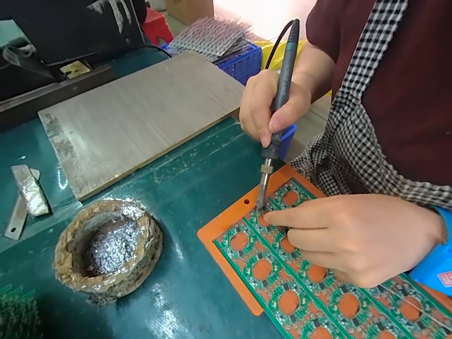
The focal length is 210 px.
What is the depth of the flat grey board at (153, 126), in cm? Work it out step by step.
Edges: (63, 172), (240, 83)
Physical size ≈ 32.5 cm
Size in pixels = √((240 − 63)² + (172 − 83)²) = 198 px
Depth = focal length × physical size / size in pixels = 210 × 32.5 / 198 = 34.5 cm
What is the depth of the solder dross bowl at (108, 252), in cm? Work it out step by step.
Edges: (143, 208), (74, 290)
Physical size ≈ 10.8 cm
Size in pixels = √((143 − 74)² + (290 − 208)²) = 107 px
Depth = focal length × physical size / size in pixels = 210 × 10.8 / 107 = 21.2 cm
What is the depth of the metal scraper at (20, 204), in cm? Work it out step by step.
Edges: (25, 164), (17, 240)
Physical size ≈ 9.6 cm
Size in pixels = √((25 − 17)² + (240 − 164)²) = 76 px
Depth = focal length × physical size / size in pixels = 210 × 9.6 / 76 = 26.5 cm
